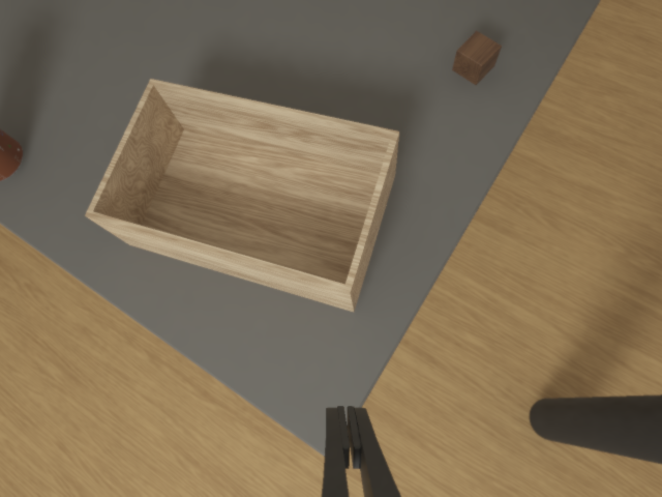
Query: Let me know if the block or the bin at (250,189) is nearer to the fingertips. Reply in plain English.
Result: The bin sits closer.
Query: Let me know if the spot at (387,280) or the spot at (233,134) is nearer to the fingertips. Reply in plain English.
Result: The spot at (387,280) sits closer.
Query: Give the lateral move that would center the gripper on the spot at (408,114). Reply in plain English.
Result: Close to 8.9 centimetres to the right.
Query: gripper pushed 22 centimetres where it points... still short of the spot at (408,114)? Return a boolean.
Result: True
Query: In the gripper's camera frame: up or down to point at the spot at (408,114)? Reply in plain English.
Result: It has to go up to point at the spot at (408,114).
